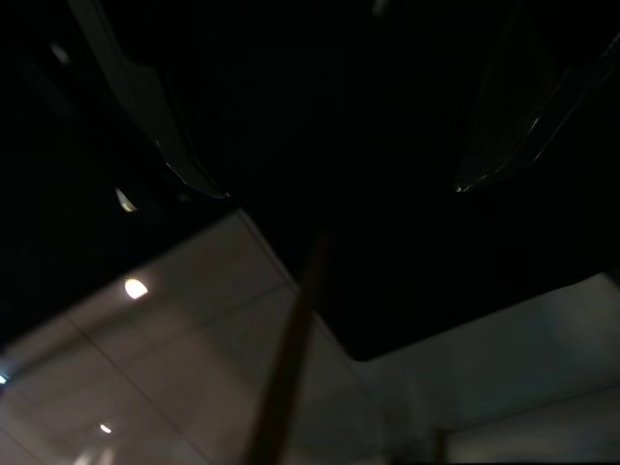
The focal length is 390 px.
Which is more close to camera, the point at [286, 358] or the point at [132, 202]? point at [286, 358]
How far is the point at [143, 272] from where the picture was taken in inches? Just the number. 36.3
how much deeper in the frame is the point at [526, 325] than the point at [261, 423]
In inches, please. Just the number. 15.4
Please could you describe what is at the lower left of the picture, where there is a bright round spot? It is a bright light or reflection on a pale surface with thin dark lines.
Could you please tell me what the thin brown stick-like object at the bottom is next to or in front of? It appears in front of the pale, panelled surface and the dark area above it.
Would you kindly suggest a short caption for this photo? Dim, blurry view from a gripper camera
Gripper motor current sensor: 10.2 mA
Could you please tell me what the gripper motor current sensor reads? 10.2 mA
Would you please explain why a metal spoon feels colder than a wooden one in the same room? Metal conducts heat away from your hand faster than wood does, so it feels colder even at the same temperature.
